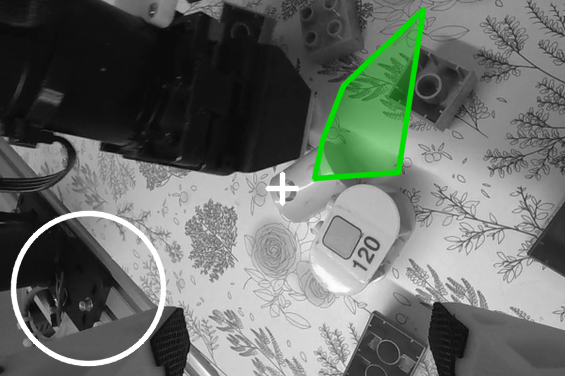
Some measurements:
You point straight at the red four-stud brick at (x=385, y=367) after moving 42 mm to the right and 98 mm down.
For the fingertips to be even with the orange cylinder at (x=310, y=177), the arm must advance 122 mm.
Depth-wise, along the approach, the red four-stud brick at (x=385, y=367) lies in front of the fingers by 63 mm.
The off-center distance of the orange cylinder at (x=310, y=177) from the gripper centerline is 3 mm to the right.
